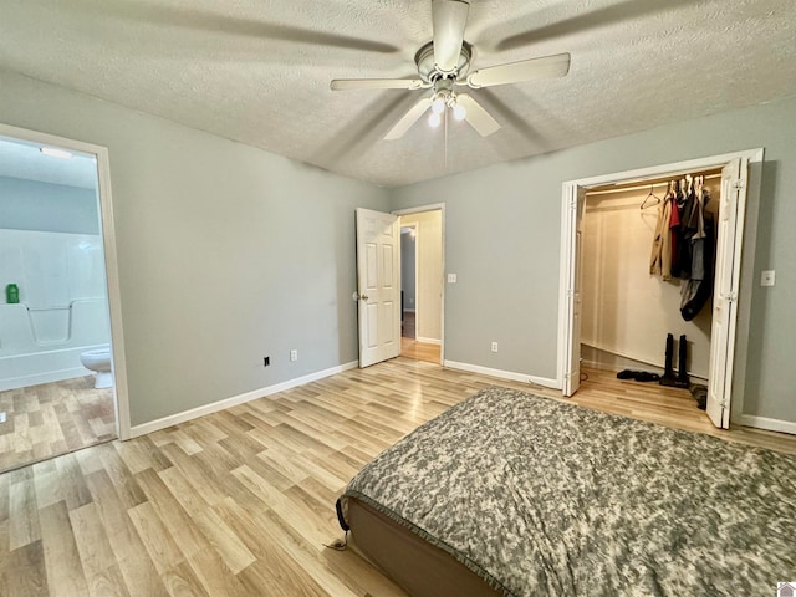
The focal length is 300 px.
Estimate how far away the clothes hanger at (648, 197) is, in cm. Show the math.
Edge pixels: (654, 185), (641, 209)
Physical size ≈ 32.8 cm
Size in pixels = sqrt((654 - 641)^2 + (209 - 185)^2) = 27 px
Distance from the camera = focal length * physical size / size in pixels = 300 * 32.8 / 27 = 364.4 cm
